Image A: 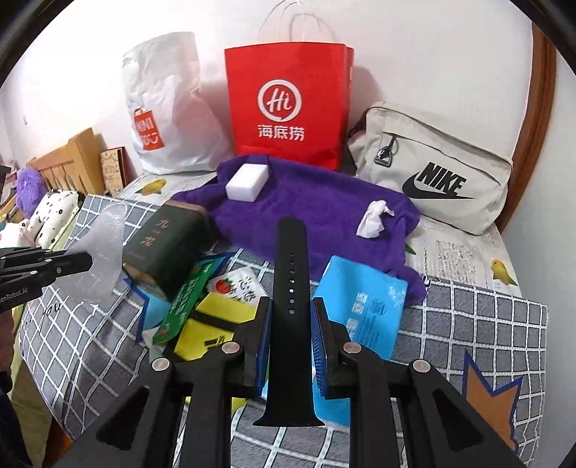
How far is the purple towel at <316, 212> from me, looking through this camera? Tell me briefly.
37.0 cm or so.
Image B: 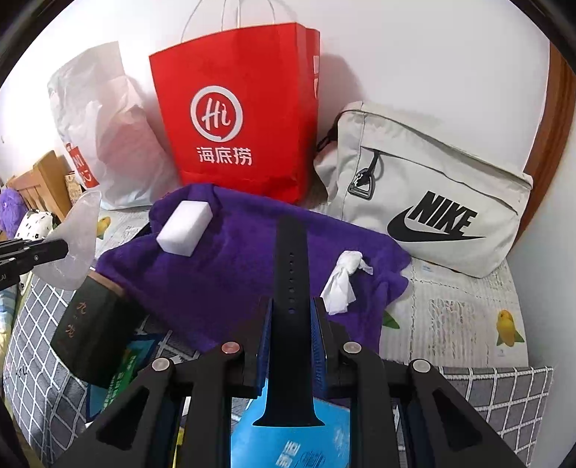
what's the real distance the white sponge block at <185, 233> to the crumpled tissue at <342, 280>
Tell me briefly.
~20.4 cm
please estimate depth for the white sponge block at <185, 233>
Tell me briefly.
The white sponge block at <185, 233> sits about 27.7 cm away.
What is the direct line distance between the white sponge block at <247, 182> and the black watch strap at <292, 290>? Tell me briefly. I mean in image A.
Roughly 28.7 cm in a straight line.
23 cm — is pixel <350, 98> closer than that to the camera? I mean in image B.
No
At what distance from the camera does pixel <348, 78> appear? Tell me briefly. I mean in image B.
Roughly 30.3 cm from the viewpoint.
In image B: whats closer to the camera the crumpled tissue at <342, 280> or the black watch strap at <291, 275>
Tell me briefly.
The black watch strap is nearer the lens.
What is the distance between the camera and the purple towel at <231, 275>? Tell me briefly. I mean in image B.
It's roughly 27.1 cm from the lens.
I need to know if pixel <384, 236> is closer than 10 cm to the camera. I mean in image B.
No
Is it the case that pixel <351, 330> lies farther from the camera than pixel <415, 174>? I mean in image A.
No
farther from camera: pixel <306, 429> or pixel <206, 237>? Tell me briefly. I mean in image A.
Pixel <206, 237> is further.
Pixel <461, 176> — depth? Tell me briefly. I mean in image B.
Approximately 22.1 cm.
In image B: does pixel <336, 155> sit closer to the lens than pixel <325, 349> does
No
